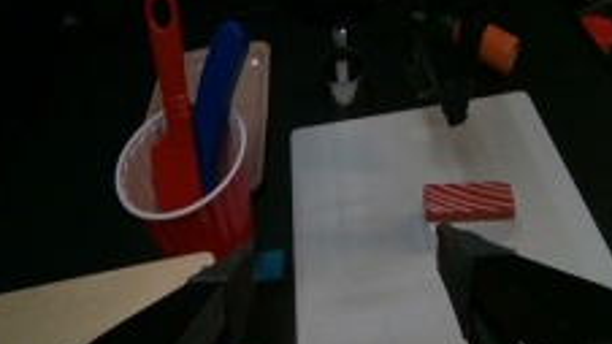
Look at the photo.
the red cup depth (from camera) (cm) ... 32
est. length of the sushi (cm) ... 8
